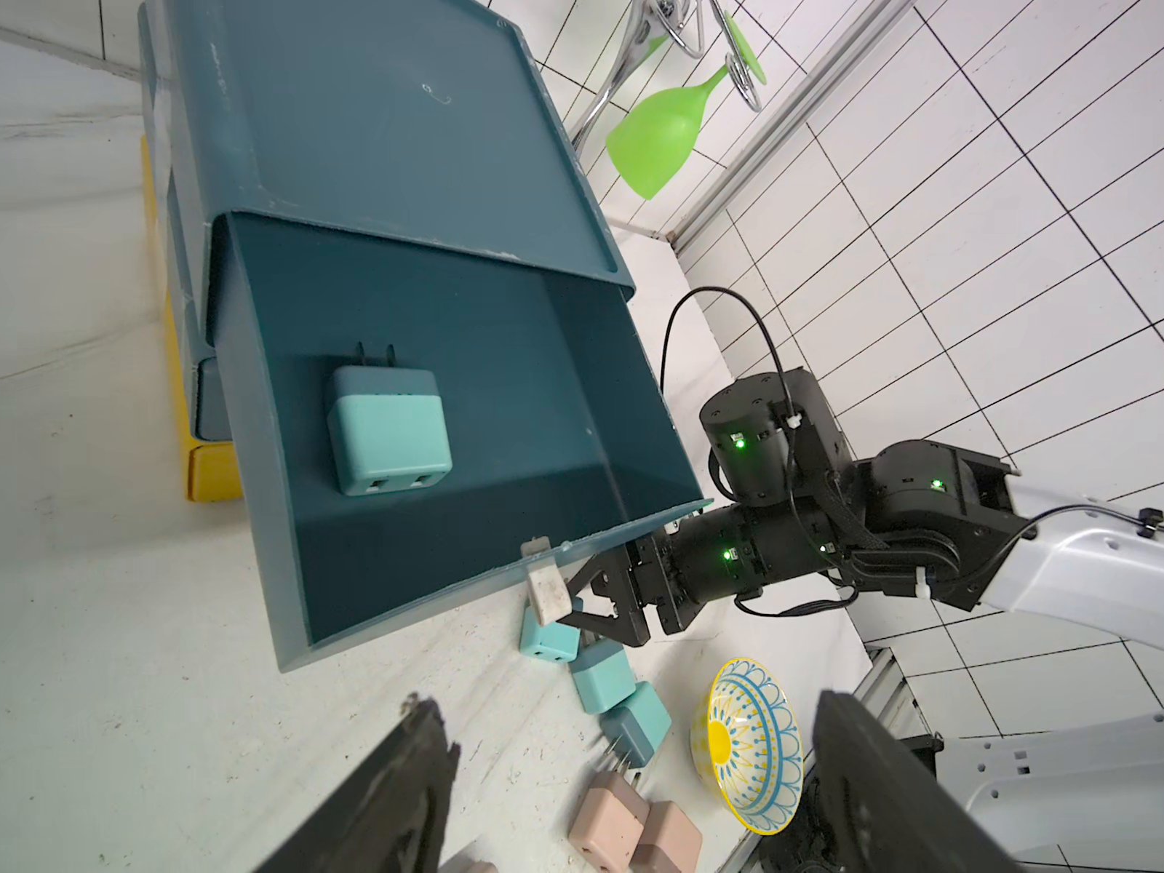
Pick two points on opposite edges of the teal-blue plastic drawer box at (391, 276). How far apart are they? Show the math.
Physical size ≈ 19.5 cm
Opposite edges: (205, 339), (597, 208)
Apparent size = sqrt((597 - 205)^2 + (339 - 208)^2) = 413 px
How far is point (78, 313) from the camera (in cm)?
29.3
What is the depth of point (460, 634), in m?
0.35
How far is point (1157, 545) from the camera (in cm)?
23.6
